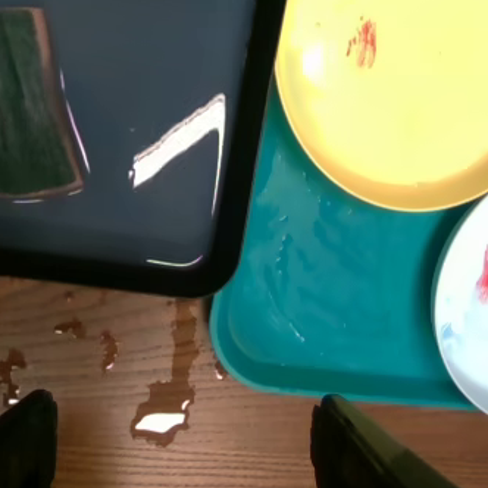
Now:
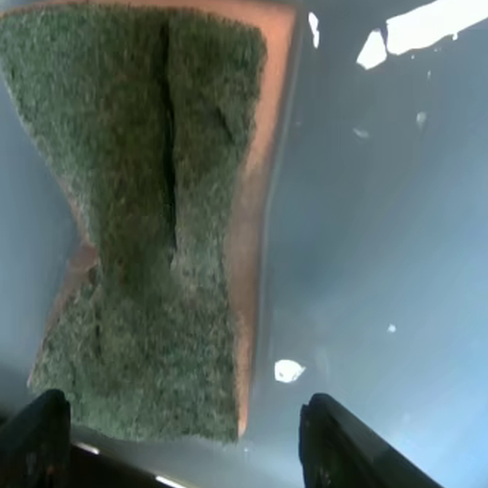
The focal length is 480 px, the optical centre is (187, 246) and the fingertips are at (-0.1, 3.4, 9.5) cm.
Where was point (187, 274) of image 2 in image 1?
[33, 109]
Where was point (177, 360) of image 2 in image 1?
[38, 146]
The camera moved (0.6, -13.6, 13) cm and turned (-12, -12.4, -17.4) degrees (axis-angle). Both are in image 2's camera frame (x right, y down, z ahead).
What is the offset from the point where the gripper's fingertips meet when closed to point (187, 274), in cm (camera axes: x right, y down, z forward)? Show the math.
Match in image 1: (33, 109)
Lens distortion: small
Without the rotation = (33, 109) rotated by (12, 12.4, 17.4) degrees = (197, -27)
Shift in y = -27 - 274 = -301 px
Pixels from centre = -27 - 246 = -273 px
Depth = (focal length * move down - pixels from centre * move ahead) / shift = (480 * (-13.6) - (-273) * 13) / (-301) = (-6528 - (-3549)) / (-301) = -2979 / (-301) = 9.9 cm
Right of the camera = (x - centre x) * depth / focal length = (187 - 187) * 9.9 / 480 = 0.0 cm
Down from the camera = (y - centre y) * depth / focal length = (274 - 246) * 9.9 / 480 = 0.6 cm
Offset = (right, down, depth) - fingertips = (0.0, 0.6, 9.9) - (-0.1, 3.4, 9.5) = (0.1, -2.8, 0.4) cm
If I closed now, would that point be between the fingertips? no
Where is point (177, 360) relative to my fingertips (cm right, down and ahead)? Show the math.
Match in image 1: (38, 146)
Lens distortion: small
Without the rotation = (38, 146) rotated by (12, 12.4, 17.4) degrees = (191, 15)
Shift in y = 15 - 360 = -345 px
Pixels from centre = 15 - 246 = -231 px
Depth = (focal length * move down - pixels from centre * move ahead) / shift = (480 * (-13.6) - (-231) * 13) / (-345) = (-6528 - (-3003)) / (-345) = -3525 / (-345) = 10.2 cm
Right of the camera = (x - centre x) * depth / focal length = (177 - 187) * 10.2 / 480 = -0.2 cm
Down from the camera = (y - centre y) * depth / focal length = (360 - 246) * 10.2 / 480 = 2.4 cm
Offset = (right, down, depth) - fingertips = (-0.2, 2.4, 10.2) - (-0.1, 3.4, 9.5) = (-0.1, -1.0, 0.7) cm
If I closed now, would that point be between the fingertips? maybe
